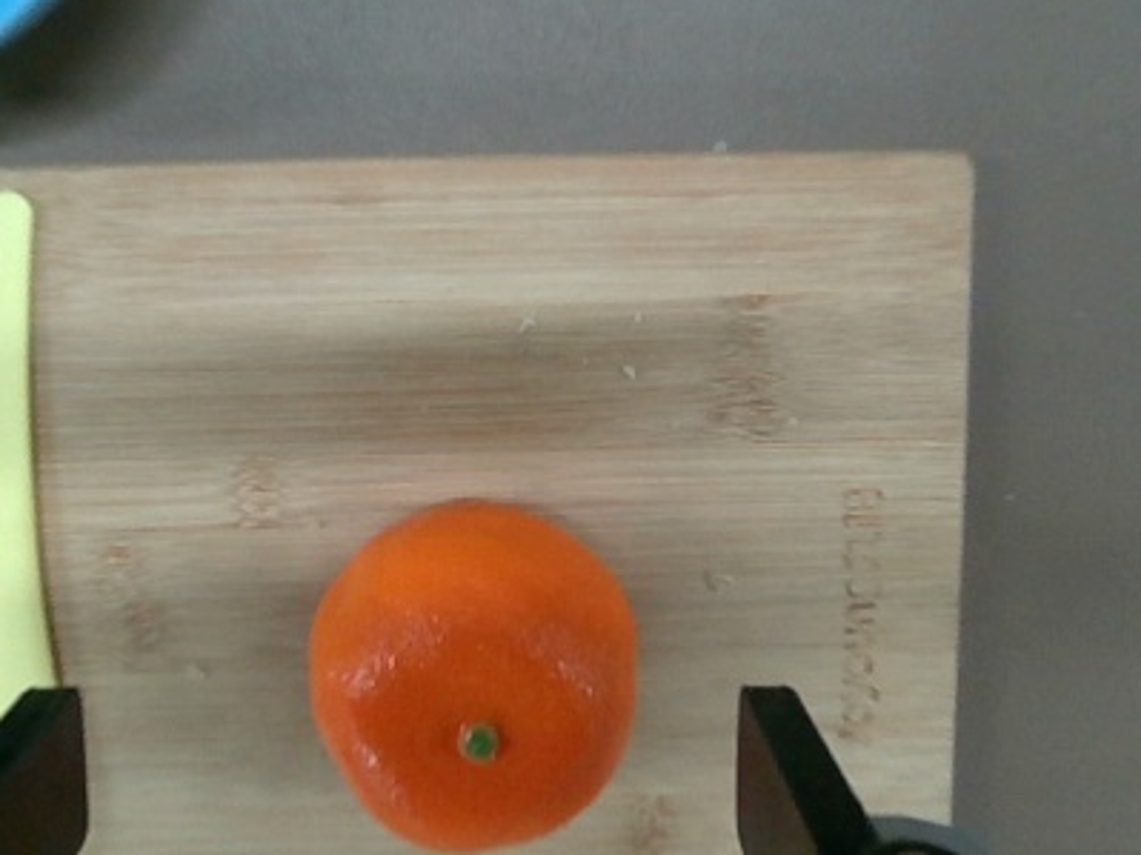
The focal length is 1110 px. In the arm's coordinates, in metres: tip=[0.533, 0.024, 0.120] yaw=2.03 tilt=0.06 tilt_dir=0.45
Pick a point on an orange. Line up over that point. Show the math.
Orange: at (476, 676)
Spot straight below the gripper: (440, 498)
Gap right in the picture ≈ 0.008 m
Gap up in the picture ≈ -0.026 m
Picture right, in the arm's axes = (cos(yaw), sin(yaw)) = (cos(2.03), sin(2.03)) = (-0.443, 0.896)
Picture up, in the arm's axes = (-sin(yaw), cos(yaw)) = (-0.896, -0.443)
Move = gap right * picture right + gap up * picture up = 0.008 * (-0.443, 0.896) + (-0.026) * (-0.896, -0.443) = (0.020, 0.019) m
New position = tip + move = (0.533, 0.024) + (0.020, 0.019) = (0.553, 0.043) m
Length of the move = sqrt(0.020^2 + 0.019^2) = 0.028 m
Lined up before the move (within 0.02 m)? 0.028 >= 0.02, so no
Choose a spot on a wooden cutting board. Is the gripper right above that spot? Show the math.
Wooden cutting board: at (704, 338)
Spot straight below the gripper: (440, 498)
Gap right in the picture ≈ 0.065 m
Gap up in the picture ≈ 0.032 m
Picture right, in the arm's axes = (cos(yaw), sin(yaw)) = (cos(2.03), sin(2.03)) = (-0.443, 0.896)
Picture up, in the arm's axes = (-sin(yaw), cos(yaw)) = (-0.896, -0.443)
Move = gap right * picture right + gap up * picture up = 0.065 * (-0.443, 0.896) + 0.032 * (-0.896, -0.443) = (-0.057, 0.044) m
New position = tip + move = (0.533, 0.024) + (-0.057, 0.044) = (0.476, 0.068) m
Length of the move = sqrt((-0.057)^2 + 0.044^2) = 0.072 m
Lined up (within 0.02 m)? 0.072 >= 0.02, so no
